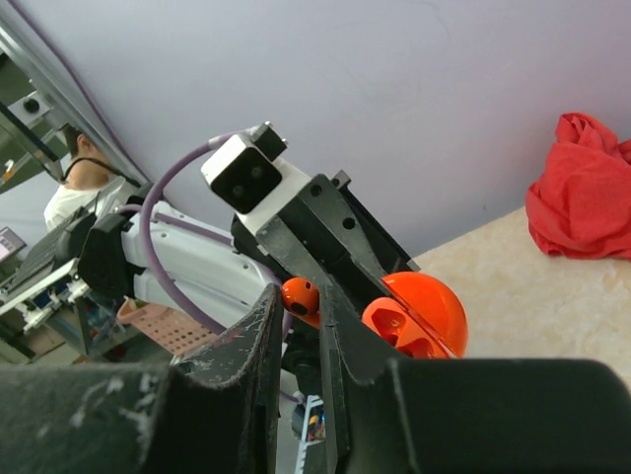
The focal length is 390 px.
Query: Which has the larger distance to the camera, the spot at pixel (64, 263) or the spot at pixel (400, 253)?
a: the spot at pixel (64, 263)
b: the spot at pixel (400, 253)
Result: a: the spot at pixel (64, 263)
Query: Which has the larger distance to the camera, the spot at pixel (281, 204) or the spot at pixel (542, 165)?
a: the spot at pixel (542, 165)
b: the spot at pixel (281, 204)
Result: a: the spot at pixel (542, 165)
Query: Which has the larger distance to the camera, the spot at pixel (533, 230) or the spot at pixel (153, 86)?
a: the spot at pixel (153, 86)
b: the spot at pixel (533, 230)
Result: a: the spot at pixel (153, 86)
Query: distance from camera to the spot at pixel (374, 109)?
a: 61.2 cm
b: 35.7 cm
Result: a: 61.2 cm
